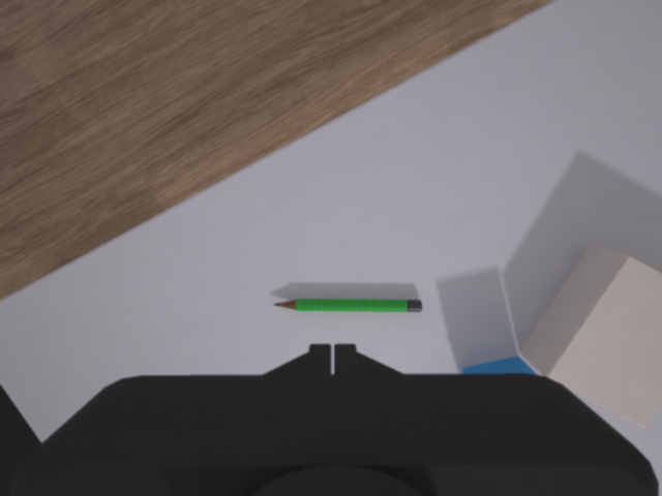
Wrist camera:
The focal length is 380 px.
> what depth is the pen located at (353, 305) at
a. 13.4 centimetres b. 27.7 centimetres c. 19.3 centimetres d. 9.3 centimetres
b
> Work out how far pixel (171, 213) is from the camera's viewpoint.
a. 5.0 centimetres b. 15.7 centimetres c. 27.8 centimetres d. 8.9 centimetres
c
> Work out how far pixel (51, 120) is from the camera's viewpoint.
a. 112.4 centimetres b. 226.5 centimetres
a
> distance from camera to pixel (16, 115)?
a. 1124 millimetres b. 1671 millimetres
a
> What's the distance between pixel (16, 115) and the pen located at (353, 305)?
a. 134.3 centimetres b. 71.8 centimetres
a
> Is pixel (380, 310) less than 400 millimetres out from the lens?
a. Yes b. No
a
